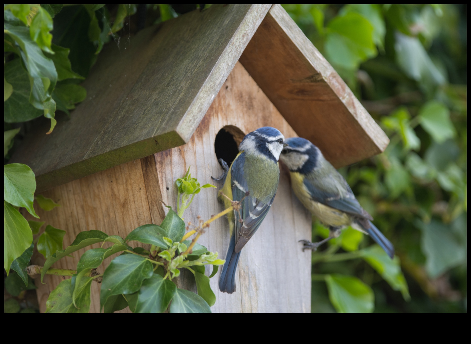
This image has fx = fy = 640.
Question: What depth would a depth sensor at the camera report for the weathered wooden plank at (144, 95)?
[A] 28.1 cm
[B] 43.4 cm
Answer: B

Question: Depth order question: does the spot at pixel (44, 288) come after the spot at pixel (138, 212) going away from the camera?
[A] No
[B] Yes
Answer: B

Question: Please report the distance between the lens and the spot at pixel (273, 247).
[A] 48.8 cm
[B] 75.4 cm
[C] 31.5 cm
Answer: A

